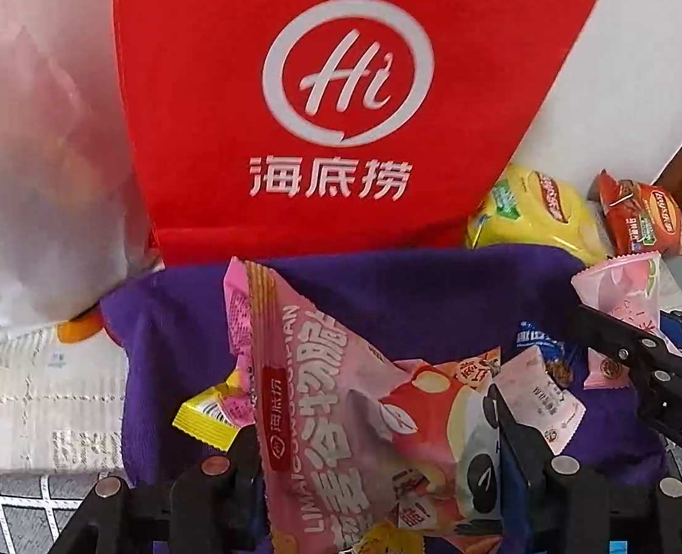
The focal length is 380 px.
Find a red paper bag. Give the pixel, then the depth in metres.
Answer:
[346, 67], 0.164 metres

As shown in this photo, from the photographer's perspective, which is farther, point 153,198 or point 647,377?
point 153,198

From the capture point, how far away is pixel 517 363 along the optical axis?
240 mm

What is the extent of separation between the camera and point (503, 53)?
0.519 feet

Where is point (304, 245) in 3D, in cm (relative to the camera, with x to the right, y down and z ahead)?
(-2.5, -2.1, 25.6)

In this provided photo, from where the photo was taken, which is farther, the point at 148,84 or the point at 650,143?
the point at 650,143

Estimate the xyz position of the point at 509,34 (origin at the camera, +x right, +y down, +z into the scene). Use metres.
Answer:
(0.079, -0.123, 0.149)

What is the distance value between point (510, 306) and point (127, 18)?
31.4cm

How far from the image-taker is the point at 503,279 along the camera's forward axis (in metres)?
0.290

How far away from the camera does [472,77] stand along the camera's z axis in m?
0.172

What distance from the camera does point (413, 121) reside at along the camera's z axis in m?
0.193

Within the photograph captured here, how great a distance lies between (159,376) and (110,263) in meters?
0.092

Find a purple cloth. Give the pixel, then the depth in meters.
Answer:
(433,291), 0.277 meters

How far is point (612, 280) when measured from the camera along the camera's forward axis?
0.158 metres

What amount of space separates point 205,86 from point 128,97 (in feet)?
0.128

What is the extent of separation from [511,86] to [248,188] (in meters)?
0.160

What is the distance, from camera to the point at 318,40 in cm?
14.9

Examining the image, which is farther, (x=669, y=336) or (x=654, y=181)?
(x=654, y=181)

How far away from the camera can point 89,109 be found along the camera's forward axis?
184 millimetres
